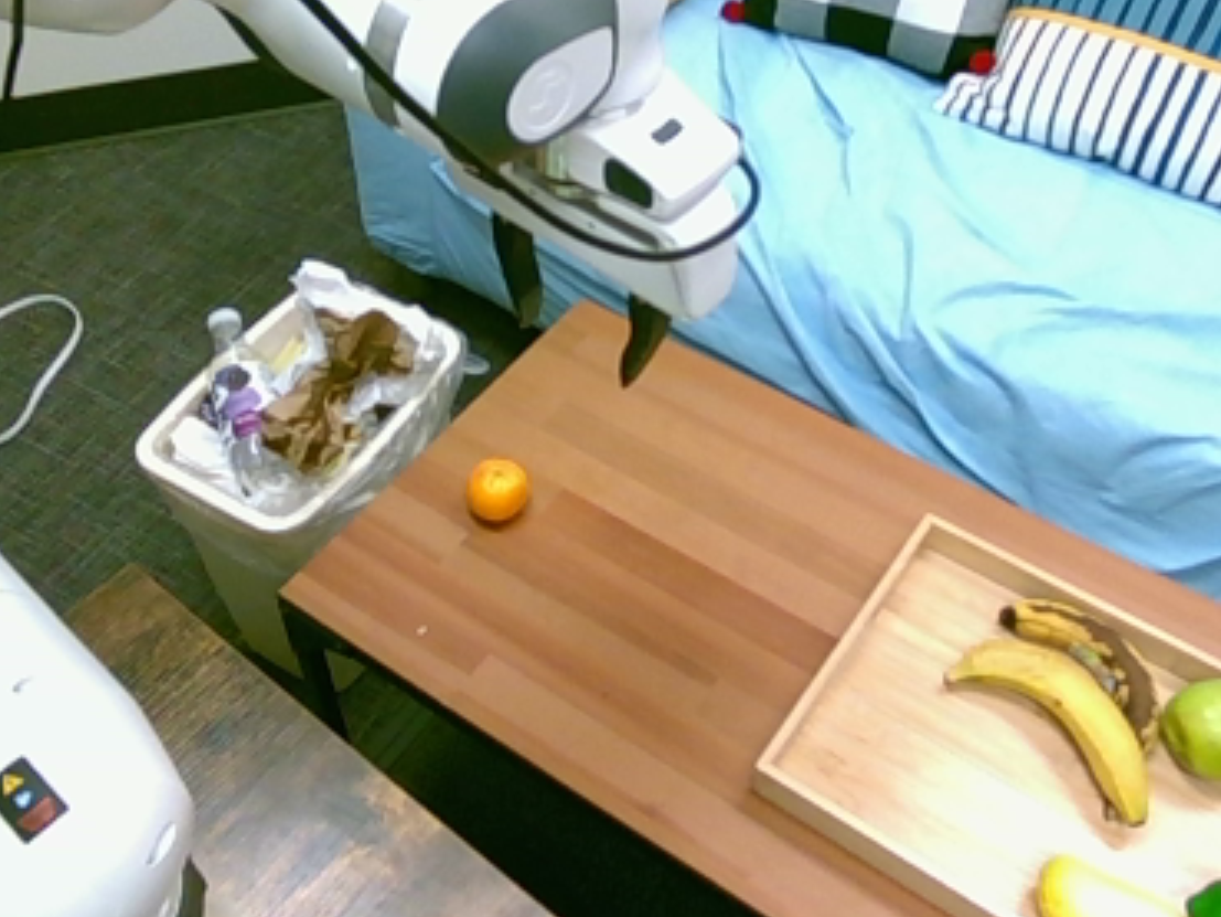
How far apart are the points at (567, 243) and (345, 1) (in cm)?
22.9
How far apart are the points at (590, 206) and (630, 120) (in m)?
0.079
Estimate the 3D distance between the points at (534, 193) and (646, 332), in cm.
10.9
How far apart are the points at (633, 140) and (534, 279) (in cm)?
18.5
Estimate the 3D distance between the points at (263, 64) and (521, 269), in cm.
25.1
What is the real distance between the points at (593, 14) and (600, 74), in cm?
2.7
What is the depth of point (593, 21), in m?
0.608
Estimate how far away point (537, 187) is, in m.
0.786
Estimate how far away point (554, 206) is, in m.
0.786
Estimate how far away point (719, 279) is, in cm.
74.8
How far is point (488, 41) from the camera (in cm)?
58.5
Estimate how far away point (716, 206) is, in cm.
72.7
